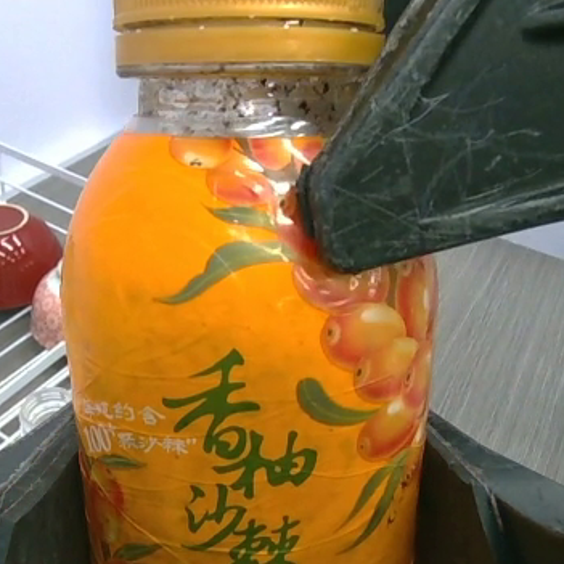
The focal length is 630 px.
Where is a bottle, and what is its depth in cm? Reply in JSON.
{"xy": [253, 381], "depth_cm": 8.3}
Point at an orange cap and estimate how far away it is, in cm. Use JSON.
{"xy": [195, 4], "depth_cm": 7.8}
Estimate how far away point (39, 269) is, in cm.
59.6
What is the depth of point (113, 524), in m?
0.099
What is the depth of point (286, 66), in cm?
8.1
